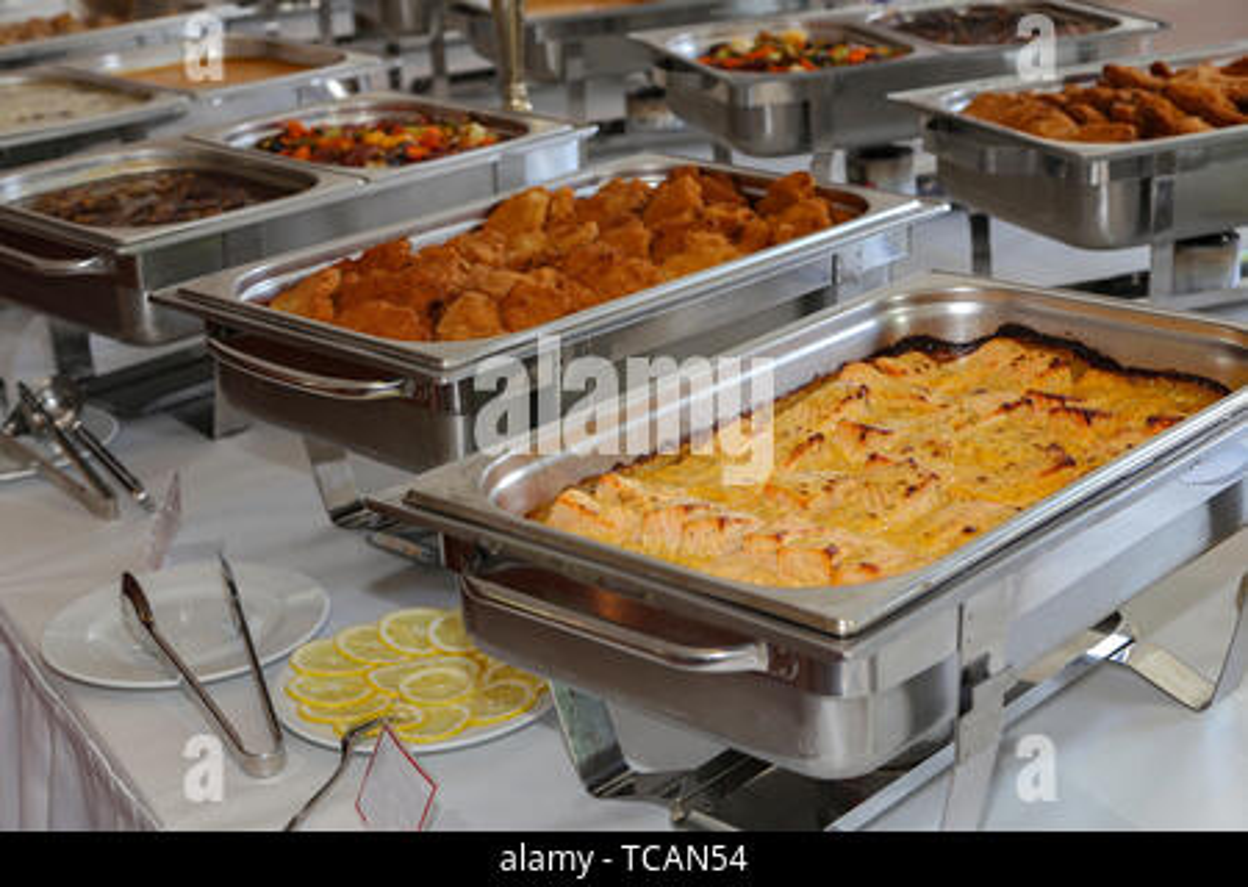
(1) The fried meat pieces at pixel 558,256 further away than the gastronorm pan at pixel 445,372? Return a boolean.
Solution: True
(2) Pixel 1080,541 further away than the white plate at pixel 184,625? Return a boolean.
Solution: False
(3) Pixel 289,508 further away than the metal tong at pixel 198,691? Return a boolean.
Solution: True
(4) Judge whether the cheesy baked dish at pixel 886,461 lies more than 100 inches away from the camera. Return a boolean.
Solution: False
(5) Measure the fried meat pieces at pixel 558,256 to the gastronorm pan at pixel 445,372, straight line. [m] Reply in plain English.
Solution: Straight-line distance, the fried meat pieces at pixel 558,256 to the gastronorm pan at pixel 445,372: 0.317 meters.
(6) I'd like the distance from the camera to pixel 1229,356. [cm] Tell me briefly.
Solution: Along the camera's viewing axis, pixel 1229,356 is 173.3 centimeters out.
